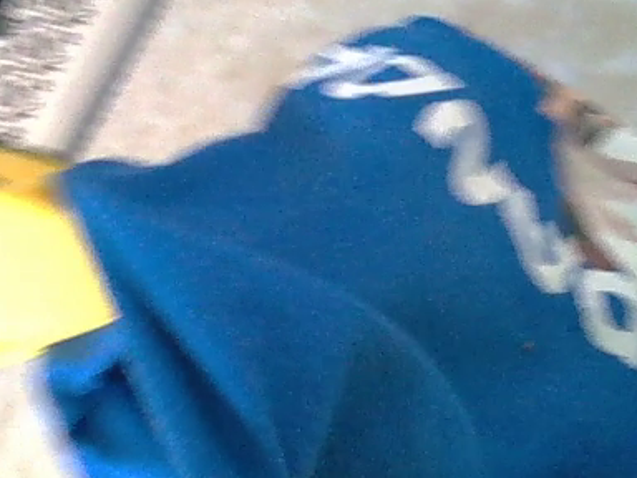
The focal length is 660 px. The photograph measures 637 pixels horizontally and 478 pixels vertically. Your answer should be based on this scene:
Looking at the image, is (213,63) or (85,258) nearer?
(85,258)

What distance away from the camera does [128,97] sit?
65.7cm

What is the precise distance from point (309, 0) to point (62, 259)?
1.499 feet

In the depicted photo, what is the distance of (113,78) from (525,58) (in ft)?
1.503

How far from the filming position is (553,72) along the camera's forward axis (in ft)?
1.237

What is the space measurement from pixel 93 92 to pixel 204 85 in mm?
222

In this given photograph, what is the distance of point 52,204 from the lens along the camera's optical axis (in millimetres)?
133

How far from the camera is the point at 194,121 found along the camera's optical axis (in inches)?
22.20

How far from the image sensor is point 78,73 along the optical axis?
2.357 feet

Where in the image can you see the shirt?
(425, 356)

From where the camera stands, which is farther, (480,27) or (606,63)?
(480,27)

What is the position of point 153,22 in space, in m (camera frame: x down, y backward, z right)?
(-0.230, -0.693, -0.176)

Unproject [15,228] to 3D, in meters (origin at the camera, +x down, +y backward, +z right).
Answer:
(-0.002, -0.127, -0.061)

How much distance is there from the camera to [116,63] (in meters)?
0.704

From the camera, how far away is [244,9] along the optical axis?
59.4 cm

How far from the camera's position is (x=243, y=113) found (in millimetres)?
529

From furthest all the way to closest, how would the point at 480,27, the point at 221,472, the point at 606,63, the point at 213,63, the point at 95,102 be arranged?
the point at 95,102
the point at 213,63
the point at 480,27
the point at 606,63
the point at 221,472

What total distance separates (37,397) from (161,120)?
270 mm
